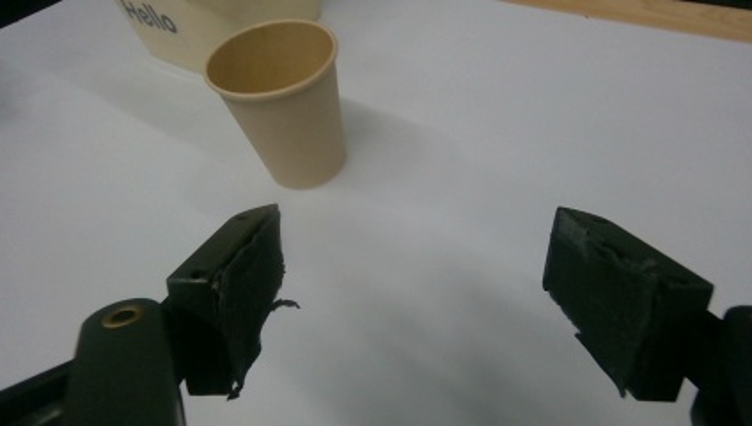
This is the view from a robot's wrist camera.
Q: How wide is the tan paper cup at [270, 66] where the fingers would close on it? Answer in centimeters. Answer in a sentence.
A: Width-wise, the tan paper cup at [270, 66] comes in at 5.6cm.
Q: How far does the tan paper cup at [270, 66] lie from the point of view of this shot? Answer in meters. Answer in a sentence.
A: The z-distance from the camera to the tan paper cup at [270, 66] is 0.243m.
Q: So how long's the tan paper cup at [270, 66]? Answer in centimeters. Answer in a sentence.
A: The real-world length of the tan paper cup at [270, 66] comes to approximately 9.5cm.
